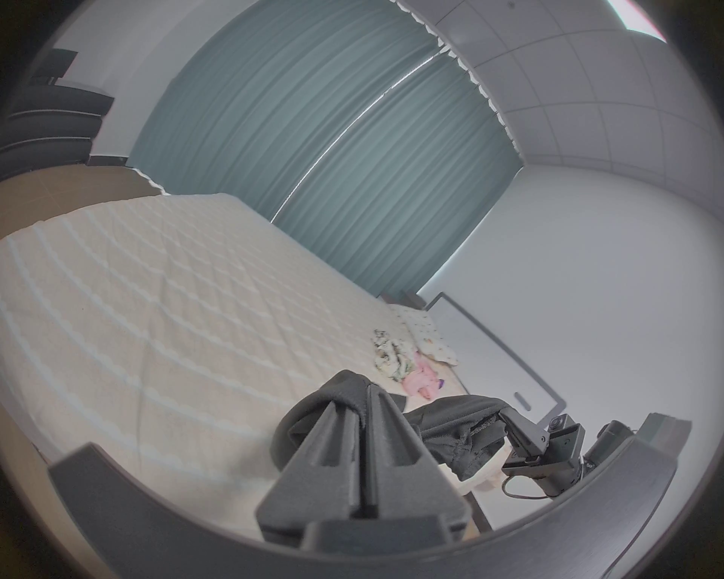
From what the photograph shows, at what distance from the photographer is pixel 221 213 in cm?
75.6

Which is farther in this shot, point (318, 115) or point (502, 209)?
point (502, 209)

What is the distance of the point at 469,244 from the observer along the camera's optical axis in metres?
1.992

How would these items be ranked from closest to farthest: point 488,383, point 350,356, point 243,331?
point 243,331, point 350,356, point 488,383

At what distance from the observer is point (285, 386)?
35.2 centimetres

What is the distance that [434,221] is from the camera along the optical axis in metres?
1.902

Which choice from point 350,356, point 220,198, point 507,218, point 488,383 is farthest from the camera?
point 507,218

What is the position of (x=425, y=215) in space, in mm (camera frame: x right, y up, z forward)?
(641, 754, 1844)

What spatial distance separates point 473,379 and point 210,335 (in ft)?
5.068

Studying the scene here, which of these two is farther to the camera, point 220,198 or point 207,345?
point 220,198

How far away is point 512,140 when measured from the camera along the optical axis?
160.7 cm

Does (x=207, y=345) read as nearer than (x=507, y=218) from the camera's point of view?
Yes

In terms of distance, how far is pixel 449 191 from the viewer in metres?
1.777

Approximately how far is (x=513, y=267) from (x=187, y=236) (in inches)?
82.45

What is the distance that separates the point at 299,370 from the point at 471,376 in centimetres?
134.8

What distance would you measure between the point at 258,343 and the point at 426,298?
6.347 feet

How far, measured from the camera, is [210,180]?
125.6 centimetres

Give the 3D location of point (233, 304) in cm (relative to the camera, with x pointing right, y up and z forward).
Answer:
(-30.9, -3.4, 41.9)

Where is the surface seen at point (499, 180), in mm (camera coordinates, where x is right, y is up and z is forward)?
(1616, 1287, 1814)

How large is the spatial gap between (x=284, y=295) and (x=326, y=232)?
1.207 meters

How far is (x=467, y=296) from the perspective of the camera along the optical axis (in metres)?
1.683

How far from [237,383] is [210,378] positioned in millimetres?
48

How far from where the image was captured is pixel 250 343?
37.4 centimetres
